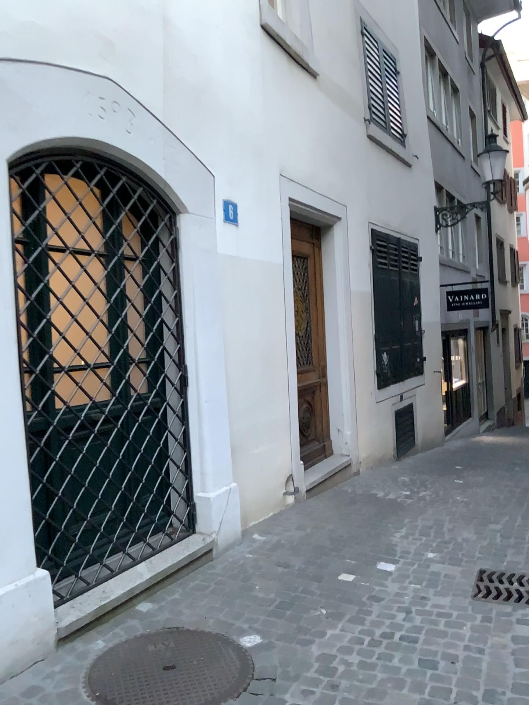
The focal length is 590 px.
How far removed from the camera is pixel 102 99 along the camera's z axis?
10.4 ft

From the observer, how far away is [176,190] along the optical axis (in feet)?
12.3

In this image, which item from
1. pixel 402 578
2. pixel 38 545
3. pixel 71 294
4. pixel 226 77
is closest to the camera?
pixel 38 545

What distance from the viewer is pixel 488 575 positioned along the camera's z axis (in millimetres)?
3545

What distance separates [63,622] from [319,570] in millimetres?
1556

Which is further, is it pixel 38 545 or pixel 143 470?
pixel 143 470

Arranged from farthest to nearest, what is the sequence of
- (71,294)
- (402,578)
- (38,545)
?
(402,578) > (71,294) > (38,545)

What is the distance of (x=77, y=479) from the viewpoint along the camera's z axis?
3252mm

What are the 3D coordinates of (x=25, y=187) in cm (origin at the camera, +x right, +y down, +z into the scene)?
(-119, -79, 294)

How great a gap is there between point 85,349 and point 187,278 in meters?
0.88

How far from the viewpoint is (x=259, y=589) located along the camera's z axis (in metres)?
3.37

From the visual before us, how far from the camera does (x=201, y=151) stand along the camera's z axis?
398 centimetres

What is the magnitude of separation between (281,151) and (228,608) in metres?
3.58

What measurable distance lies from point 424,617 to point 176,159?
3001 mm

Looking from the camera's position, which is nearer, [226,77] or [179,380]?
[179,380]

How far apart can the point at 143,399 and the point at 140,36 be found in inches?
83.4

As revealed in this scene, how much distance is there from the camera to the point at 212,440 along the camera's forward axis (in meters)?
4.08

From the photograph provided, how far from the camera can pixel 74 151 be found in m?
3.18

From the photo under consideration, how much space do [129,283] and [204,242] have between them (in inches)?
28.3

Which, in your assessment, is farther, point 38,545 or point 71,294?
point 71,294

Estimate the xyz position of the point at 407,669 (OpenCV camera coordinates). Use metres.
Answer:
(0.61, 1.38, 2.50)

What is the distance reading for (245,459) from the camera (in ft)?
15.1

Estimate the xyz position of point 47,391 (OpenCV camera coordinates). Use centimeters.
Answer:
(-113, 24, 309)
